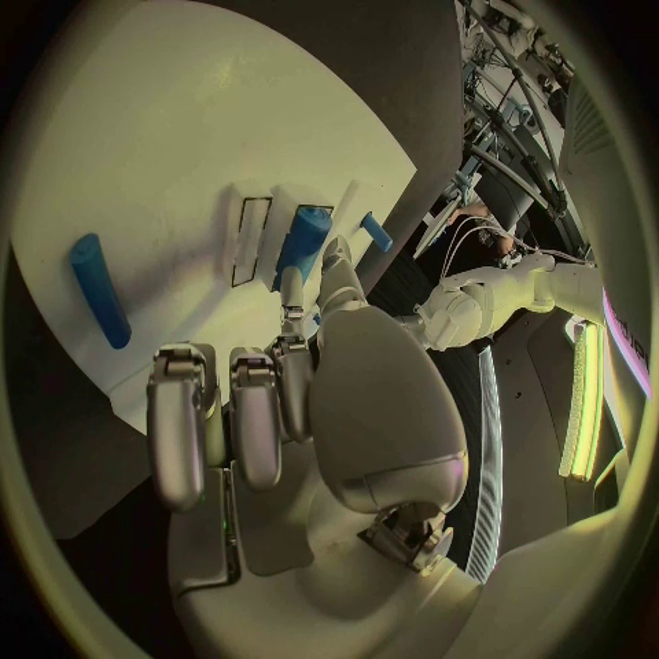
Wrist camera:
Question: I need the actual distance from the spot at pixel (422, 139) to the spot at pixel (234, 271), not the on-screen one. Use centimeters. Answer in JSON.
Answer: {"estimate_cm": 27}

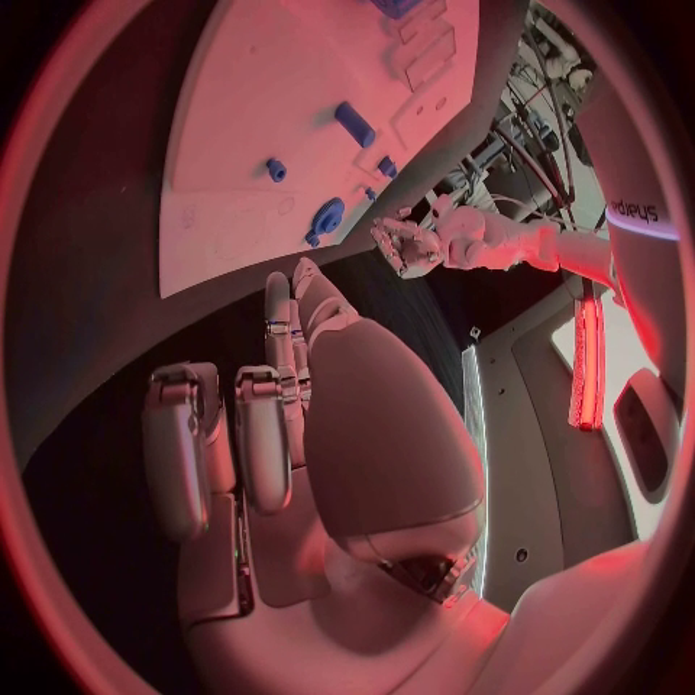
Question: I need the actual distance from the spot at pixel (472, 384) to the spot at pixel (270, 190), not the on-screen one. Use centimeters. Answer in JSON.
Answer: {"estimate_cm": 294}

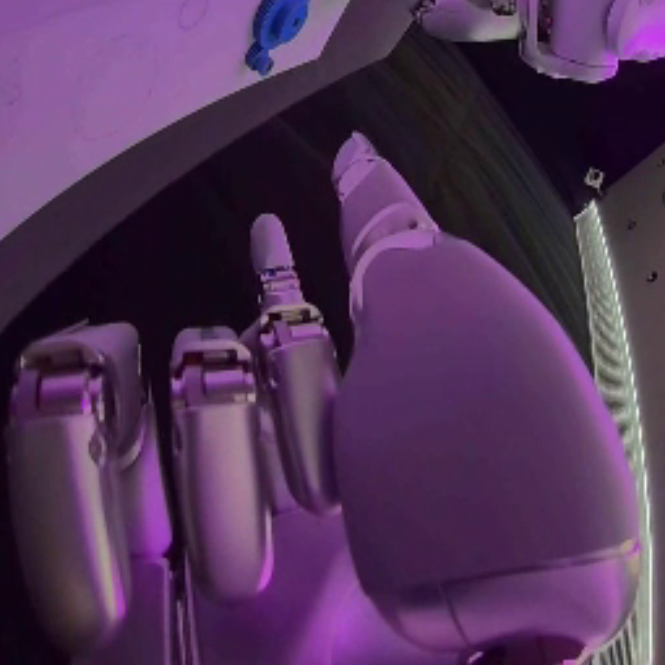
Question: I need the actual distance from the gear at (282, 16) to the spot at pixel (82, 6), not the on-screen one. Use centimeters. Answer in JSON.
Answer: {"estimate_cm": 18}

